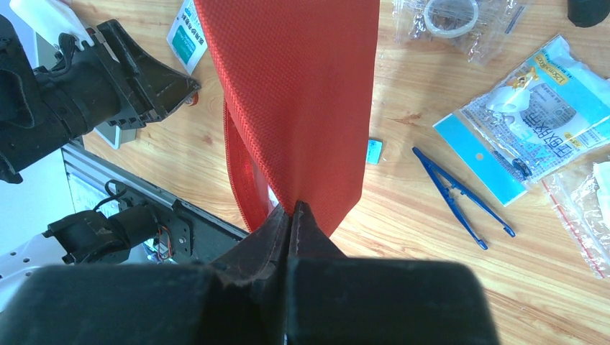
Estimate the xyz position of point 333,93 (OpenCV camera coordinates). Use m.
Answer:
(0.014, -0.035, 0.140)

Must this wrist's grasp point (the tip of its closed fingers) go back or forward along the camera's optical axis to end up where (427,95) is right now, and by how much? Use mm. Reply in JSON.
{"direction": "forward", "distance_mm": 108}

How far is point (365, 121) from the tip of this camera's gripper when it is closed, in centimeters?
7.4

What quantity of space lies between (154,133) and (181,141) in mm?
63

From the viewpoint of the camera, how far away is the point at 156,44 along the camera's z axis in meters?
0.41

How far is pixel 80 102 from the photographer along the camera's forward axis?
26.8 centimetres

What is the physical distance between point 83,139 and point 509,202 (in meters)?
0.74

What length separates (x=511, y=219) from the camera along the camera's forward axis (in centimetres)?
25.2

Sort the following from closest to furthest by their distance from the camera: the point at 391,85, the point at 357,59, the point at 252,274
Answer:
1. the point at 252,274
2. the point at 357,59
3. the point at 391,85

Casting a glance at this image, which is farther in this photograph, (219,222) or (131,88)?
(219,222)

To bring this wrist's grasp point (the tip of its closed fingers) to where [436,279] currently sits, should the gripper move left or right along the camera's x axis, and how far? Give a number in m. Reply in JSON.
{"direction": "right", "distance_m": 0.020}

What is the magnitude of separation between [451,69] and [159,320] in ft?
0.87

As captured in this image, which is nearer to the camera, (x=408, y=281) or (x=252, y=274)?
(x=408, y=281)

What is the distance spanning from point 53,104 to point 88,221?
24.5 cm

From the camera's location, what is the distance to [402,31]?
250 millimetres

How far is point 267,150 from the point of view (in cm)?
11.0

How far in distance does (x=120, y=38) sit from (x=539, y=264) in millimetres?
417

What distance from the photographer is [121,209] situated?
581 mm

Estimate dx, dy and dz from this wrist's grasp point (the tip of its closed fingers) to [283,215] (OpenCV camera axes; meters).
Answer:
(-0.001, 0.000, -0.030)

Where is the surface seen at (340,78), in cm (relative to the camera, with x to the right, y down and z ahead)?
(1.8, -4.2, 14.1)

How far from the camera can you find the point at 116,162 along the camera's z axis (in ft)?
1.84

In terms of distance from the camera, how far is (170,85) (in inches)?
13.53

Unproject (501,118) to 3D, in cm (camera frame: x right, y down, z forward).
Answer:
(14.6, -3.8, 22.3)

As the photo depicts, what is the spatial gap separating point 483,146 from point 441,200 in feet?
0.21

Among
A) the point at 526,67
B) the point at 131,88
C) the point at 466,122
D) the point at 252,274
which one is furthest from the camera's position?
the point at 131,88

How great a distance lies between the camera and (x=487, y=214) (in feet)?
0.86

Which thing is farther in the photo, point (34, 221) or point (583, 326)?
point (34, 221)
